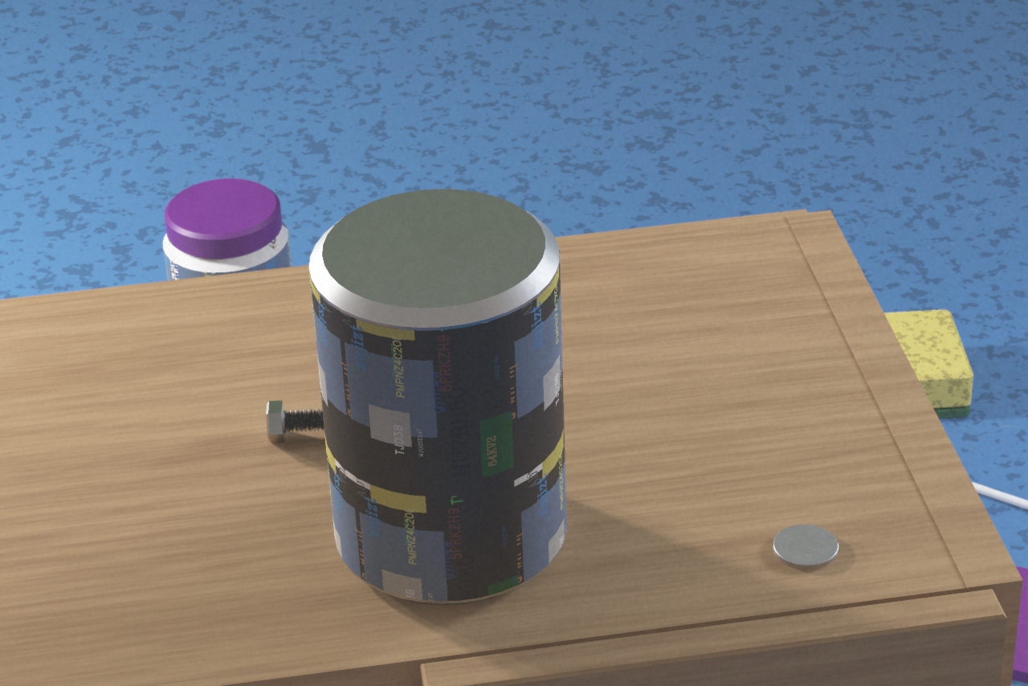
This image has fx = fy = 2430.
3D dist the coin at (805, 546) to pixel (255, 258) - 54 centimetres
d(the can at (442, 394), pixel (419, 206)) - 7 centimetres
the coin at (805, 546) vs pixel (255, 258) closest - The coin at (805, 546)
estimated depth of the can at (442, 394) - 70 centimetres
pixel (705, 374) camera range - 85 centimetres
